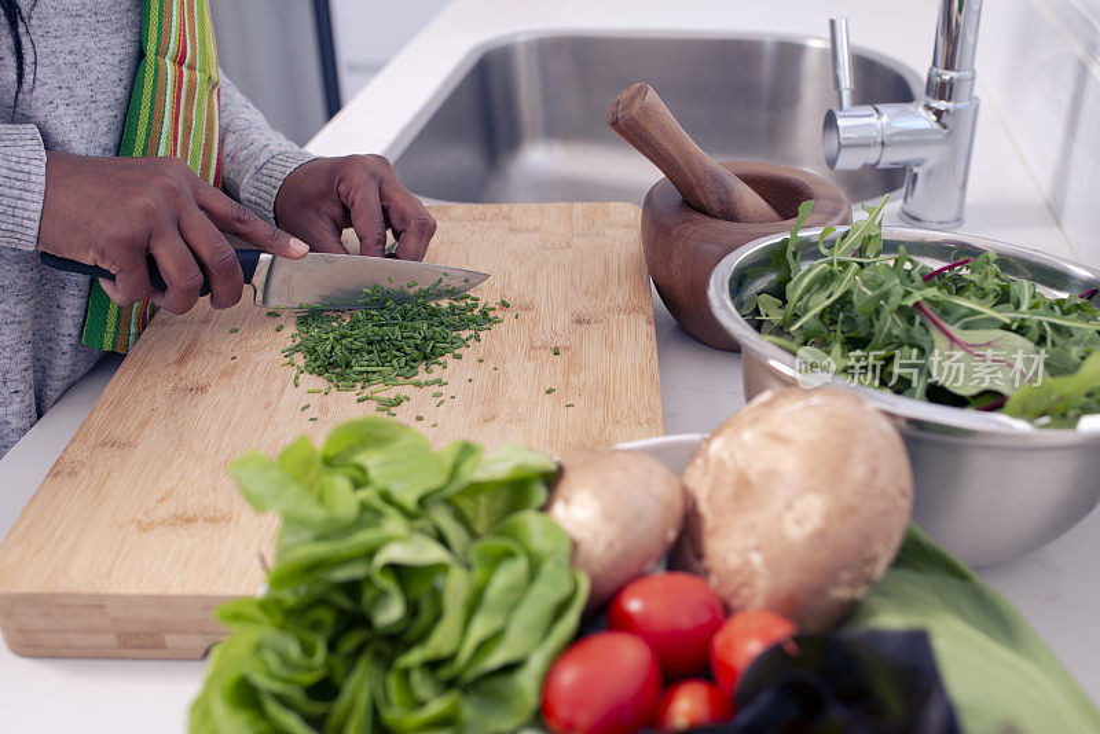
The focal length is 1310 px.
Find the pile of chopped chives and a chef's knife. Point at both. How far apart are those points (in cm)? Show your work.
Pile of chopped chives: pixel (385, 340), depth ≈ 86.7 cm
Chef's knife: pixel (315, 278), depth ≈ 90.0 cm
Gap across the image ≈ 6.8 cm
Depth gap = 90.0 - 86.7 = 3.3 cm
Total distance = √(gap across the image² + depth gap²) = √(6.8² + 3.3²) = 7.6 cm
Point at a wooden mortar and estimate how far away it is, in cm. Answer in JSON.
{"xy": [717, 238], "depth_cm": 81.6}
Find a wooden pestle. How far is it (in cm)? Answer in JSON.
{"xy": [684, 158], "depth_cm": 83.0}
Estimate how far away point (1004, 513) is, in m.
0.618
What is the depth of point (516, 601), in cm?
52.7
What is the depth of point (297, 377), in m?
0.840
